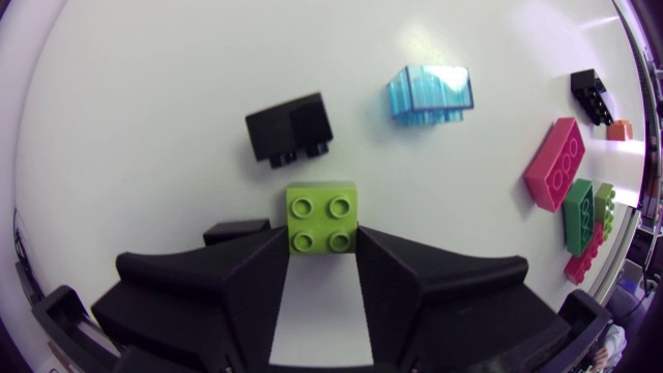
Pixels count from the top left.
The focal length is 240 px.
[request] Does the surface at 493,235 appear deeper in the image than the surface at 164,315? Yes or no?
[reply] yes
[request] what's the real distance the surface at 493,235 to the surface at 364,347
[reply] 0.133 m
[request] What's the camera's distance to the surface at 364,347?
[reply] 0.138 m
